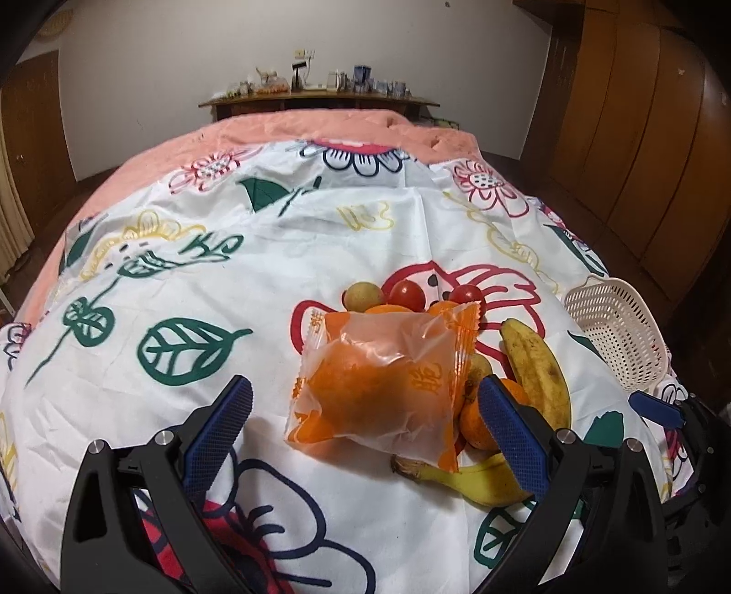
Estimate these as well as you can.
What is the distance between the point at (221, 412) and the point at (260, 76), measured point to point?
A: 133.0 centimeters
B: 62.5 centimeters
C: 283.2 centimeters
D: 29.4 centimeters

C

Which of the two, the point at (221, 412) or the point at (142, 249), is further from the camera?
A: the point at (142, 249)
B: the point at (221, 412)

A

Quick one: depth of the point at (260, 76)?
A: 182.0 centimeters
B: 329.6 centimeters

A

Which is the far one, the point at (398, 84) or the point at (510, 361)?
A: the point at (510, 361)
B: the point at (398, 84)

B

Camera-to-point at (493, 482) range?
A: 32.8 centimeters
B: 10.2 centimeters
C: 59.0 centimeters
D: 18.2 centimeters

B

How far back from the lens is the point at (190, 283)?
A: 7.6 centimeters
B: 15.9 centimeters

B

